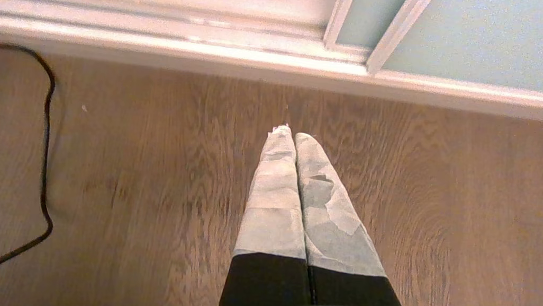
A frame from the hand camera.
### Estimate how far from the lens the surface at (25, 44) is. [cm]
68.8 centimeters

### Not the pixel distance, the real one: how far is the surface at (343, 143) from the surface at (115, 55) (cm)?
50.5 centimeters

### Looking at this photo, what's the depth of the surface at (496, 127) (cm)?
74.6 centimeters

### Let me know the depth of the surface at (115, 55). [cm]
69.6 centimeters

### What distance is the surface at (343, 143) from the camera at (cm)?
70.2 centimeters

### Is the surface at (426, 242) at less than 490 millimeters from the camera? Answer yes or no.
no

